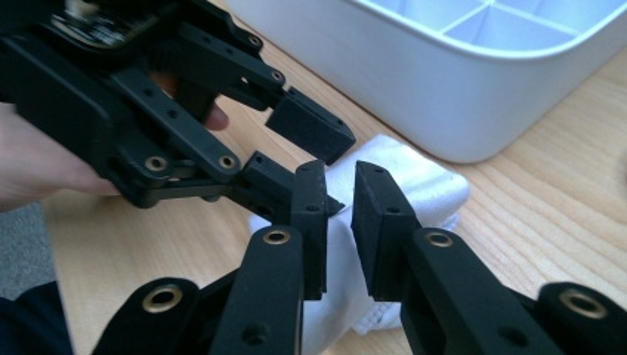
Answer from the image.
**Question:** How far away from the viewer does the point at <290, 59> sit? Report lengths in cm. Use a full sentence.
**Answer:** The point at <290, 59> has a depth from the camera of 26.9 cm.

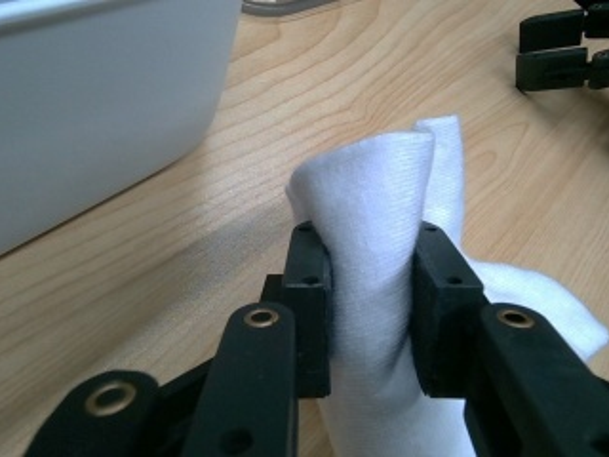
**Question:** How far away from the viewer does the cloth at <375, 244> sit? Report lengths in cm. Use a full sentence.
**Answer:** The cloth at <375, 244> has a depth from the camera of 8.9 cm.

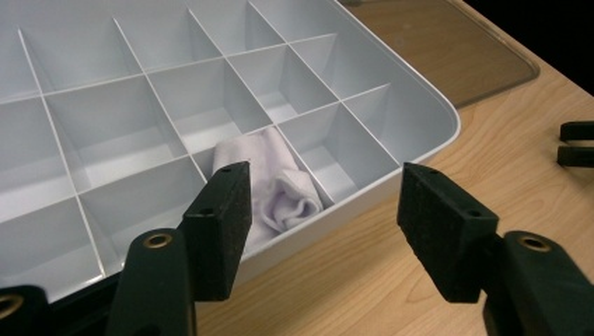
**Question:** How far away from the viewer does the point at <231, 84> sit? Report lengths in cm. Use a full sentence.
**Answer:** The point at <231, 84> has a depth from the camera of 28.3 cm.

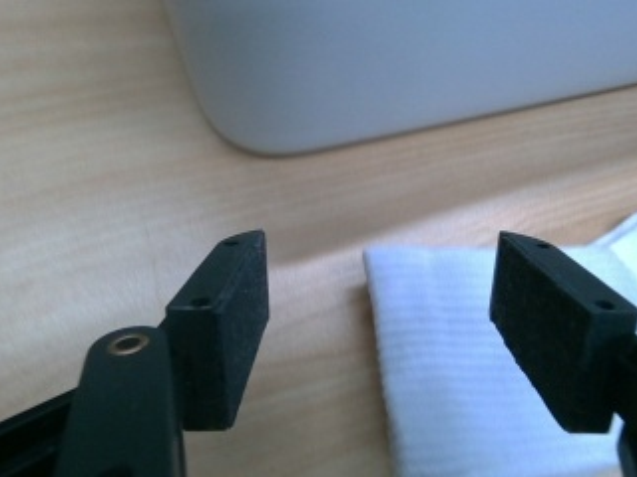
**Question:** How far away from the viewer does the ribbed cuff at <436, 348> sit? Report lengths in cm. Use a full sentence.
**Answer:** The ribbed cuff at <436, 348> has a depth from the camera of 18.1 cm.

